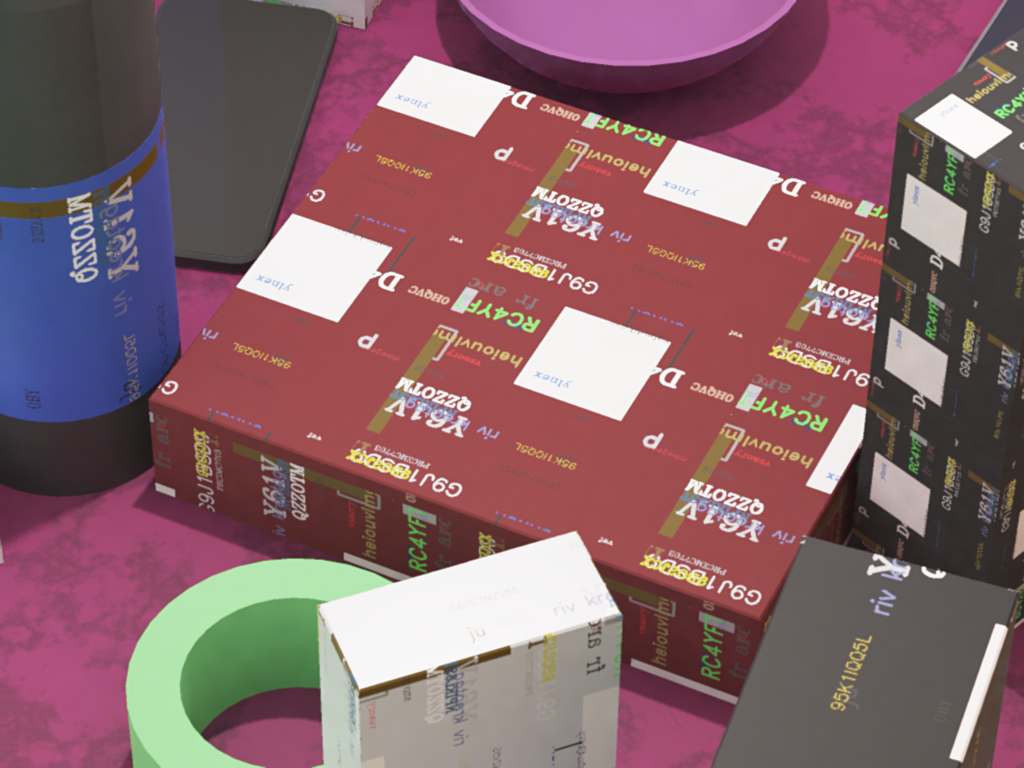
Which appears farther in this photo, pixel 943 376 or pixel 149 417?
pixel 149 417

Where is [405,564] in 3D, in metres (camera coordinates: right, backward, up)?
(-0.039, -1.348, -0.065)

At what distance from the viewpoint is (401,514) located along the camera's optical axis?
1.330 meters

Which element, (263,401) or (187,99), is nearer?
(263,401)

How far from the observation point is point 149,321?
1.346 meters

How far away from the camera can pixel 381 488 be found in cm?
132.5

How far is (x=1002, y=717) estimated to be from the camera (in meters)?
1.314

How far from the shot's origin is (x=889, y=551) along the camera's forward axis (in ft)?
4.379

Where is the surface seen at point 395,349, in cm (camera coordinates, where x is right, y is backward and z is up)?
(-4.3, -137.0, 1.3)

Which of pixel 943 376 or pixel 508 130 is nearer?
pixel 943 376

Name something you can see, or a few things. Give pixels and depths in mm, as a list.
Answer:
- box (545,364): 1365 mm

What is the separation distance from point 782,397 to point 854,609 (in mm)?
248

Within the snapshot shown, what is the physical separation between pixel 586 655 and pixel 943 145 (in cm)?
20.7

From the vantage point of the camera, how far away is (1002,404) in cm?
124.1

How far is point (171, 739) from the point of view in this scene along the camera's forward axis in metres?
1.242

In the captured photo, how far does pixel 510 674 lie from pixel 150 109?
0.276m

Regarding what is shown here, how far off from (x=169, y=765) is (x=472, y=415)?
189 millimetres

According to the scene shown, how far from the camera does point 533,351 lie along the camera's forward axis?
1.370 metres
